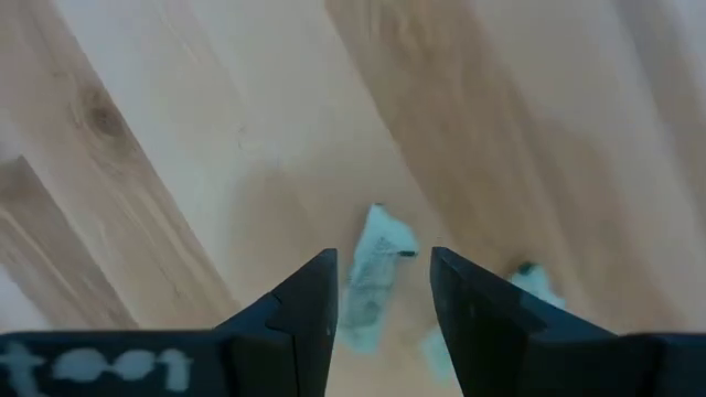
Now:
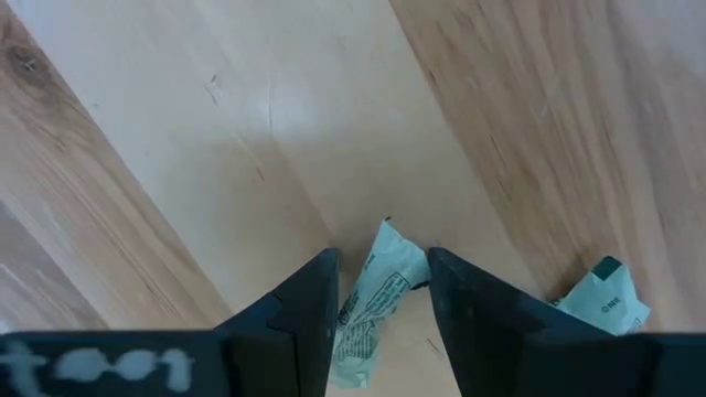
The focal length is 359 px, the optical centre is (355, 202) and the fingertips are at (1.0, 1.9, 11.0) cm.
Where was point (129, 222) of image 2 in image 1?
[166, 238]
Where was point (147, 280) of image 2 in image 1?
[177, 288]
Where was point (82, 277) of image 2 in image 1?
[121, 283]
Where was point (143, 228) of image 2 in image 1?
[176, 243]
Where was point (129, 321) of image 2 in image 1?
[154, 320]
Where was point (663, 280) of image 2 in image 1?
[571, 279]
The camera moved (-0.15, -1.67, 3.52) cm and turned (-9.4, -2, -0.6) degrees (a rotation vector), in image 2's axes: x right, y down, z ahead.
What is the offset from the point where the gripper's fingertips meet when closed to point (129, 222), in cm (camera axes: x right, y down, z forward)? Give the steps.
In image 1: (166, 238)
Lens distortion: small
With the camera's turn undone = (166, 238) rotated by (9.4, 2, 0.6) degrees = (182, 177)
Shift in x = 182 - 129 = 53 px
Pixels from centre = 182 - 355 = -173 px
Depth = (focal length * move right - pixels from centre * move ahead) / shift = (359 * (-0.15) - (-173) * 3.52) / 53 = (-53.85 - (-608.96)) / 53 = 555.11 / 53 = 10.5 cm
Right of the camera = (x - centre x) * depth / focal length = (129 - 355) * 10.5 / 359 = -6.6 cm
Down from the camera = (y - centre y) * depth / focal length = (222 - 202) * 10.5 / 359 = 0.6 cm
From the fingertips = (right, down, depth) - fingertips = (-6.6, 0.6, 10.5) - (1.0, 1.9, 11.0) = (-7.6, -1.3, -0.5) cm
Between the fingers? no
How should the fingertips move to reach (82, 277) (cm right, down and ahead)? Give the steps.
In image 1: (121, 283)
Lens distortion: small
With the camera's turn undone = (121, 283) rotated by (9.4, 2, 0.6) degrees = (143, 219)
Shift in x = 143 - 82 = 61 px
Pixels from centre = 143 - 355 = -212 px
Depth = (focal length * move right - pixels from centre * move ahead) / shift = (359 * (-0.15) - (-212) * 3.52) / 61 = (-53.85 - (-746.24)) / 61 = 692.39 / 61 = 11.4 cm
Right of the camera = (x - centre x) * depth / focal length = (82 - 355) * 11.4 / 359 = -8.7 cm
Down from the camera = (y - centre y) * depth / focal length = (277 - 202) * 11.4 / 359 = 2.4 cm
From the fingertips = (right, down, depth) - fingertips = (-8.7, 2.4, 11.4) - (1.0, 1.9, 11.0) = (-9.7, 0.5, 0.4) cm
Between the fingers? no
